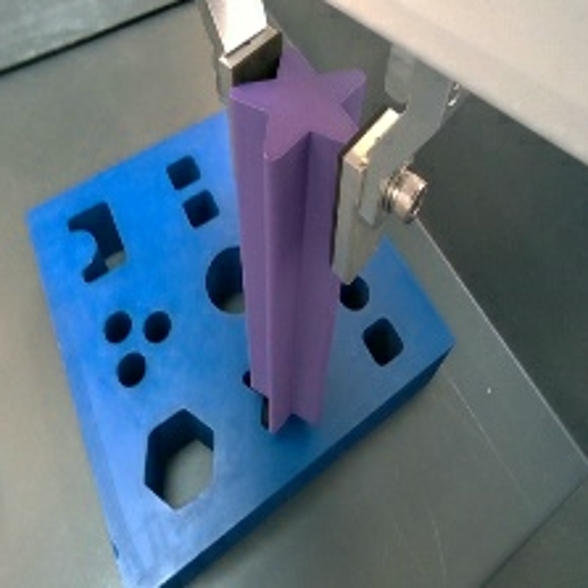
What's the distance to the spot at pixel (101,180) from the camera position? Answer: About 31.9 centimeters.
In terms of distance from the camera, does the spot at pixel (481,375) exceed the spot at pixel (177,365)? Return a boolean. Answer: True
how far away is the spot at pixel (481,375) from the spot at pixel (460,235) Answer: About 8.9 centimeters.
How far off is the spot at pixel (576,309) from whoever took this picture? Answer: About 28.5 centimeters.
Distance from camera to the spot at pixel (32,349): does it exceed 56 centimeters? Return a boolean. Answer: False
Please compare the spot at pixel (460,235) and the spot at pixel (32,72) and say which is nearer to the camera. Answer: The spot at pixel (460,235).
